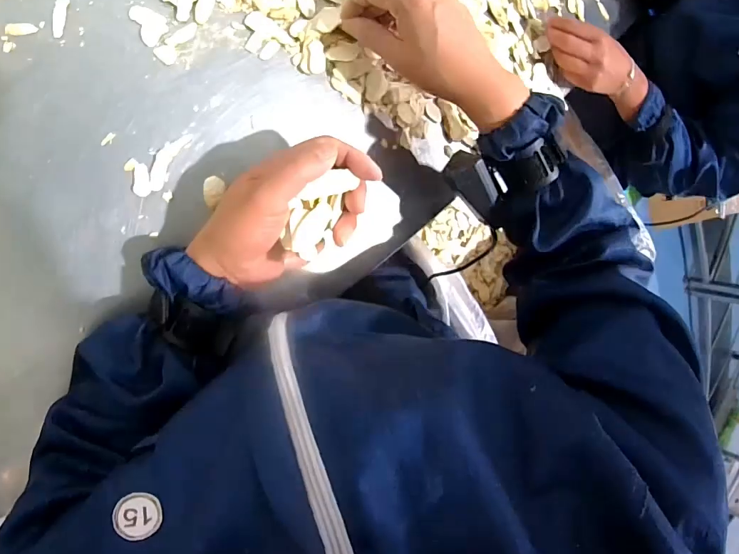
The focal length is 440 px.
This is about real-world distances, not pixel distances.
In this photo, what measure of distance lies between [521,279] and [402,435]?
22.3cm

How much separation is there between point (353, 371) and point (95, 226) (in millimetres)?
241

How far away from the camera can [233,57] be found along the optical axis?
12.74 inches

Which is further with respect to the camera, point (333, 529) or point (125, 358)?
point (125, 358)

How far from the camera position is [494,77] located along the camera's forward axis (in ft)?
0.969

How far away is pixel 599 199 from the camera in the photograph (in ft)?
1.005

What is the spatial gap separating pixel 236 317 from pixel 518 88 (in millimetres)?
277

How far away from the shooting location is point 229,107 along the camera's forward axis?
0.331m

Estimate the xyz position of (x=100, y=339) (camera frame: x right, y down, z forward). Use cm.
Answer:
(-18.8, 5.2, 27.1)

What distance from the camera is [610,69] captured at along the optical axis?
1.365 ft

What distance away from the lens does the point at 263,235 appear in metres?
0.290

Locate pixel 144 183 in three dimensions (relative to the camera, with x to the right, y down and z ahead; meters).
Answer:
(-0.178, -0.072, 0.310)

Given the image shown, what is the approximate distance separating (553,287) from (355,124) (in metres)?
0.224

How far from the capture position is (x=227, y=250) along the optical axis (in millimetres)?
288

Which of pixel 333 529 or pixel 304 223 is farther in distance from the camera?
pixel 304 223

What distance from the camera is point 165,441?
22.8cm

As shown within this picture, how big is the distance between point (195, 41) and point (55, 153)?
0.503ft

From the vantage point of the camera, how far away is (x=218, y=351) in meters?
0.308

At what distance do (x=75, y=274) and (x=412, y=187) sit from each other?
1.036 ft

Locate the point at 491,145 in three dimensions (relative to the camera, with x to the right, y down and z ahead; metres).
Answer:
(0.096, -0.096, 0.317)
